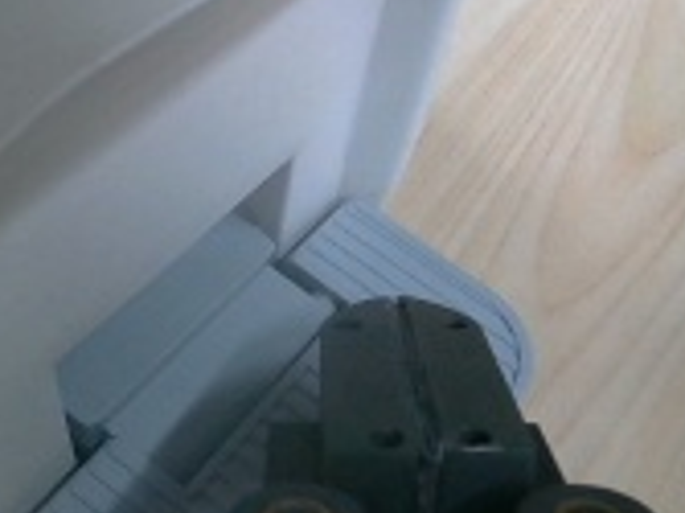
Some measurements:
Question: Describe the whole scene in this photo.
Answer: A dark gripper with its two fingers together points at the lower part of a white object. The object has a recessed opening and a blue-grey, ridged base with a rounded corner. It rests on a surface with a pale wood grain.

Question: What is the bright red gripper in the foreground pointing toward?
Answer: The gripper is dark, not red; it points at the grey base.

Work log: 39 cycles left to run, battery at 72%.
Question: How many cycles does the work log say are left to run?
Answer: The log says 39 cycles are left to run.

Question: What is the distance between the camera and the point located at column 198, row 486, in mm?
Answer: about 96 mm

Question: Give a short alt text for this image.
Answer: Dark gripper near a white object's grey ridged base

